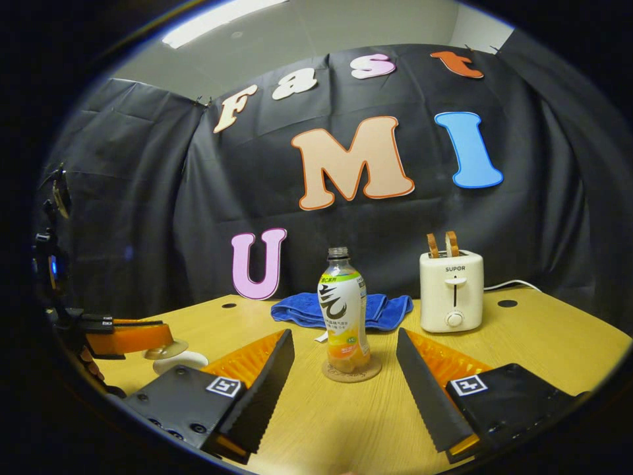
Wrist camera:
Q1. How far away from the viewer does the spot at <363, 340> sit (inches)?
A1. about 10.5 inches

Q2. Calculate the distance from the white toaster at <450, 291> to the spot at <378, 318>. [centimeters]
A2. about 21.3 centimeters

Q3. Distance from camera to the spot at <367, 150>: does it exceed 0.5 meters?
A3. yes

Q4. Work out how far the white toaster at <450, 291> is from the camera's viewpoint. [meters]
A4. about 0.317 meters

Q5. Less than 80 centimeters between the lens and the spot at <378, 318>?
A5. yes

